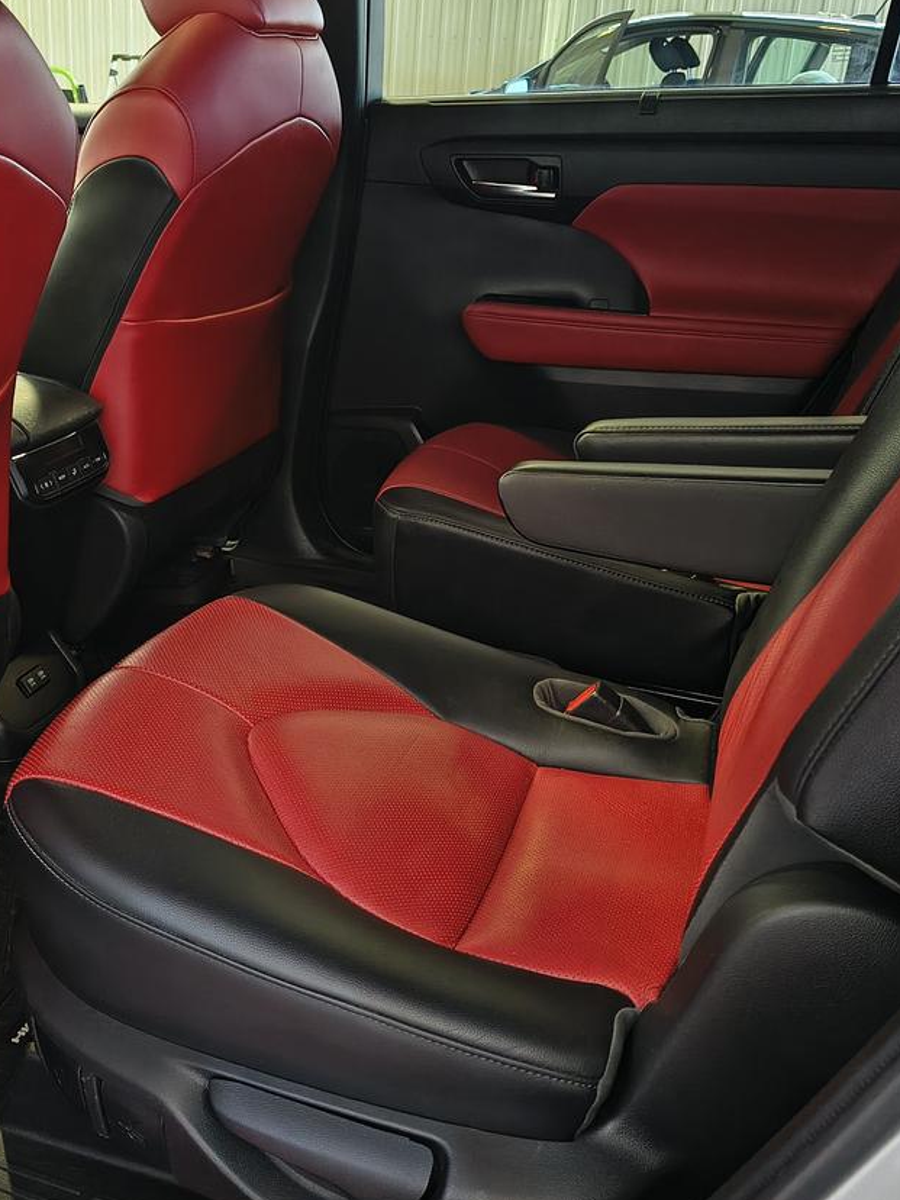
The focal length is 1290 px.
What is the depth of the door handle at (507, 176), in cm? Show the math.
Endpoints: (458, 175), (560, 180)
Actual span ≈ 15.7 cm
Span in the image = √((560 − 458)² + (180 − 175)²) = 102 px
Depth = focal length × actual span ÷ span in the image = 1290 × 15.7 ÷ 102 = 198.6 cm
